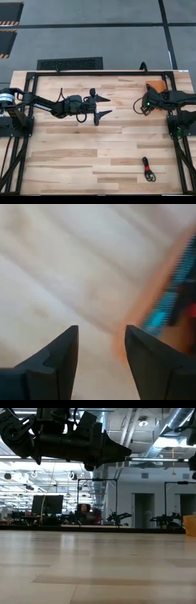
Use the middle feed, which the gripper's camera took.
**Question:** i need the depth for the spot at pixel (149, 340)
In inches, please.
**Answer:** I'd say 3.3 inches.

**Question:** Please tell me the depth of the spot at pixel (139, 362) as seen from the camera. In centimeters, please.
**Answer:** The camera is 8.3 centimeters from the spot at pixel (139, 362).

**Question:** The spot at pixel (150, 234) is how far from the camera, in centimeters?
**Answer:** Somewhere near 22.8 centimeters.

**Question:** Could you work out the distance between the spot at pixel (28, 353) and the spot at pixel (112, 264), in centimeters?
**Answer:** Estimated: 13.8 centimeters.

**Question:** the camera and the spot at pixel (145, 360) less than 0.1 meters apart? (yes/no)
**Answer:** Yes

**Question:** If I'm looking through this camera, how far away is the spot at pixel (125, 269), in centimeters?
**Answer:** Around 21.5 centimeters.

